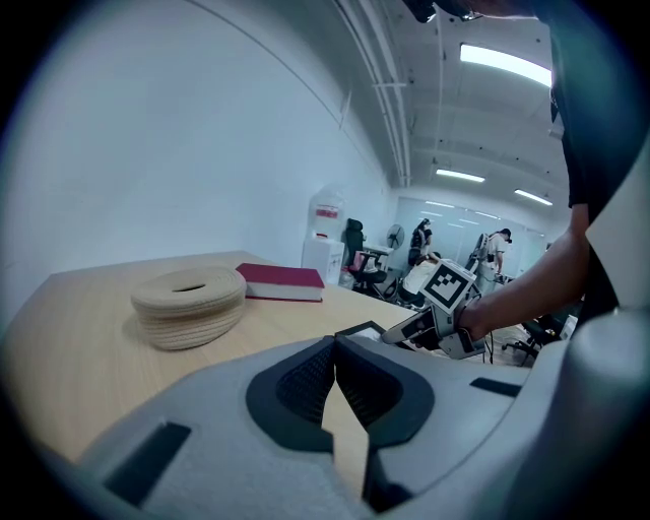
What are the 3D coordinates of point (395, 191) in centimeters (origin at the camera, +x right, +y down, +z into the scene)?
(216.7, -232.5, 464.0)

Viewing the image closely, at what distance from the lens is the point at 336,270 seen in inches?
61.61

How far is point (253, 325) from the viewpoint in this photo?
29.3 cm

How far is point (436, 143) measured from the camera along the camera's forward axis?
9.886 feet

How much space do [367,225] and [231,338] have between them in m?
3.199

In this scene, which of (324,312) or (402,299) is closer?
(324,312)

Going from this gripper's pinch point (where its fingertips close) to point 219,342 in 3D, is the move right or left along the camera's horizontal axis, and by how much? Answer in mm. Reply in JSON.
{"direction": "left", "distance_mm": 205}

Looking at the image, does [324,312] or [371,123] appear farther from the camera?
[371,123]

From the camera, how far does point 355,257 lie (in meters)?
2.178

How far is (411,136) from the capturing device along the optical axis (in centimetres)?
291.4

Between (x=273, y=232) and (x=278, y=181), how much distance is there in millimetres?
377

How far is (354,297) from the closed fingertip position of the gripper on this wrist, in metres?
0.427

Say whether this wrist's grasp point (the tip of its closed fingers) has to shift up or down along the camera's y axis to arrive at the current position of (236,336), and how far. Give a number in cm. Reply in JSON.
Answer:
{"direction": "down", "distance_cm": 9.0}

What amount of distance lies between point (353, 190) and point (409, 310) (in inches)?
82.95

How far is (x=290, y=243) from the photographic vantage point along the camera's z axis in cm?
130.3

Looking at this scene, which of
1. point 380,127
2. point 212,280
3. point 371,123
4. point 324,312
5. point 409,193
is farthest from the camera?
point 409,193

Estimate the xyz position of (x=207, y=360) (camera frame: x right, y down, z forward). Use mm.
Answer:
(-194, 157, 180)

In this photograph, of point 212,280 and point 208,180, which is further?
point 208,180

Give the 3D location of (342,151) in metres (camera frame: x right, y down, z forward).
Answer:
(0.150, -1.326, 1.630)

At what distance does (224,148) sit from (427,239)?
4.180 m

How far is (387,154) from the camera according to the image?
344.1 cm

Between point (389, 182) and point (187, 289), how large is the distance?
520.0 centimetres

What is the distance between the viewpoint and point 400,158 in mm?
2869

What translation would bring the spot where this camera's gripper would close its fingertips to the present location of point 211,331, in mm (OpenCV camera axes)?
(-214, 69, 105)

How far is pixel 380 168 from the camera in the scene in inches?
124.71

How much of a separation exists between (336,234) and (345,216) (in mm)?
776

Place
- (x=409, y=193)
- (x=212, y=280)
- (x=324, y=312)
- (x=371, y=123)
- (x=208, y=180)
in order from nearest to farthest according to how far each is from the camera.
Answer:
(x=212, y=280), (x=324, y=312), (x=208, y=180), (x=371, y=123), (x=409, y=193)
